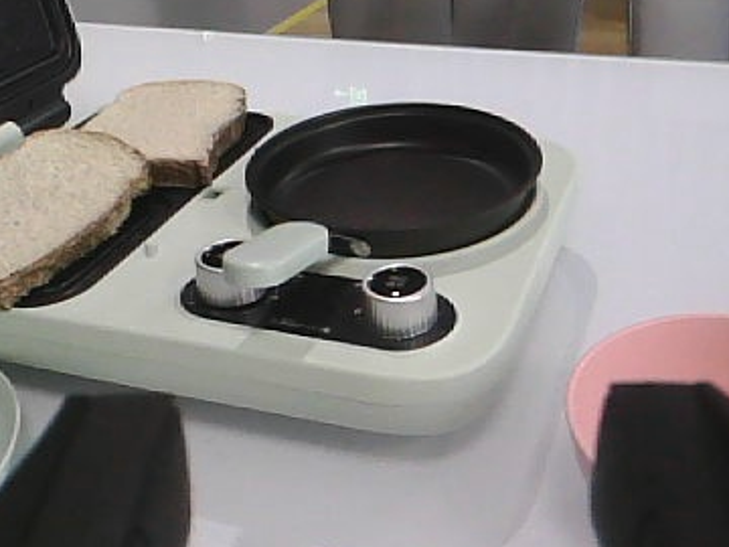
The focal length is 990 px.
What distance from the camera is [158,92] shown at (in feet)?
2.227

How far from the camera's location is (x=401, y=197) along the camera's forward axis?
55.5 centimetres

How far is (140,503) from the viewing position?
3.77 inches

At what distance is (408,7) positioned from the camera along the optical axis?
1828mm

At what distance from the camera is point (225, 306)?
461 mm

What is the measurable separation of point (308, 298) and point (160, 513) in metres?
0.360

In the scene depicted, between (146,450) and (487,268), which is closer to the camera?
(146,450)

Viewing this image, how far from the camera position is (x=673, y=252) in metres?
0.594

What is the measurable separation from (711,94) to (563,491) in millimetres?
484

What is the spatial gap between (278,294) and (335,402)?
6.2 centimetres

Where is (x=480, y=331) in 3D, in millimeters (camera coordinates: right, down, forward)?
(50, 25, 434)

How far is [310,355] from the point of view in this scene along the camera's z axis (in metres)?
0.429

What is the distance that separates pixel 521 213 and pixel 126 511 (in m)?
0.434

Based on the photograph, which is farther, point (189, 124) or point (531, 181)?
point (189, 124)

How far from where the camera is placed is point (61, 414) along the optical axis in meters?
0.111

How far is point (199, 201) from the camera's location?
0.561 m

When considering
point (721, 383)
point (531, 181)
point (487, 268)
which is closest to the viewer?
point (721, 383)

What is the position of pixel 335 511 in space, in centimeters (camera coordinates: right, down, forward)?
(-1.2, 10.0, 43.2)

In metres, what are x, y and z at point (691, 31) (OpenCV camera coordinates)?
(0.413, -0.306, 1.243)

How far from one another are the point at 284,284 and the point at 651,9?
91.2 centimetres

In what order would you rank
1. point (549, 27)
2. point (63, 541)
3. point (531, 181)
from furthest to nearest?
1. point (549, 27)
2. point (531, 181)
3. point (63, 541)

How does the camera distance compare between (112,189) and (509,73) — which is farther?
(509,73)

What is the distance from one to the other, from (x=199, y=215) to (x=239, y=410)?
0.380ft
